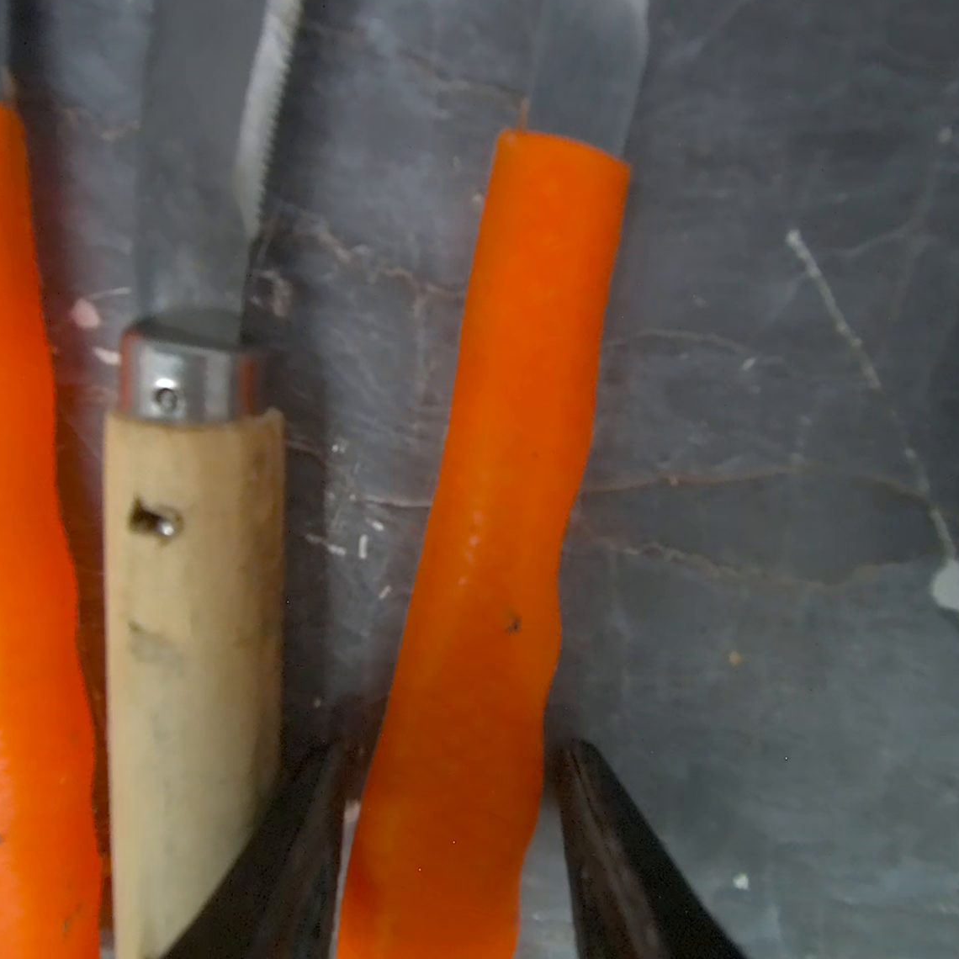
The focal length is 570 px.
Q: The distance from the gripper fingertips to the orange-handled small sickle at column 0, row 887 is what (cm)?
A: About 7.0 centimeters from the orange-handled small sickle at column 0, row 887.
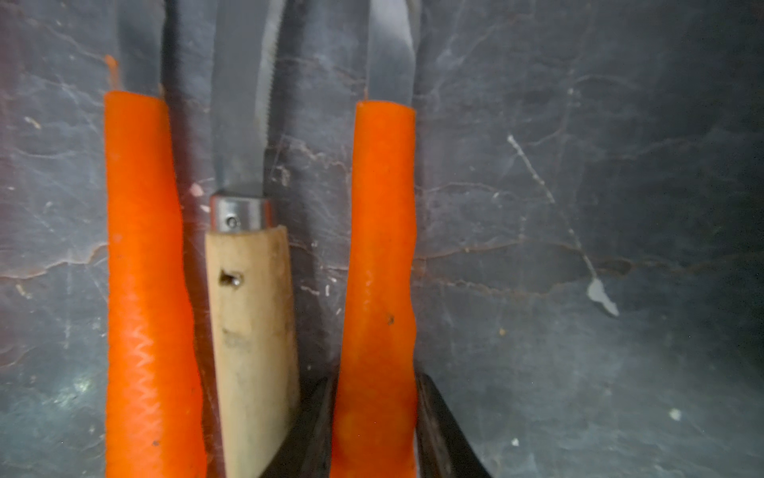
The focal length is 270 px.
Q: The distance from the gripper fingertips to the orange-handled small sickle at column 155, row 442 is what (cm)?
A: About 6.9 centimeters from the orange-handled small sickle at column 155, row 442.
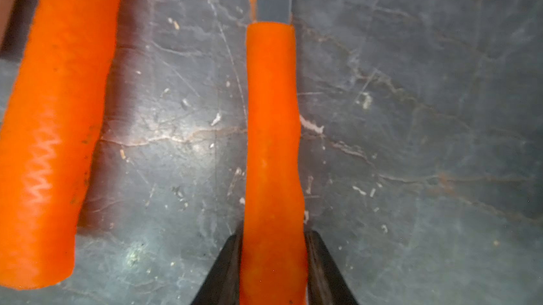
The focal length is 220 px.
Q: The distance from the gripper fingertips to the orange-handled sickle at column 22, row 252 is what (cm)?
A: About 8.8 centimeters from the orange-handled sickle at column 22, row 252.
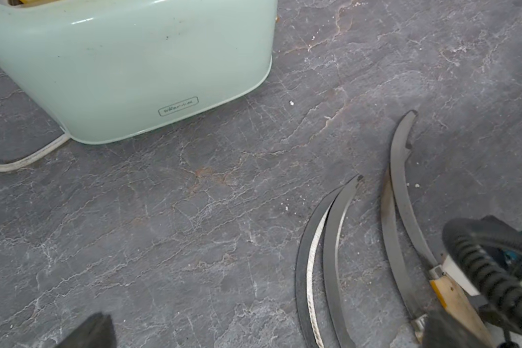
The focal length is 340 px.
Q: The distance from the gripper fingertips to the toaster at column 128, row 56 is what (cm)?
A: About 20.7 centimeters from the toaster.
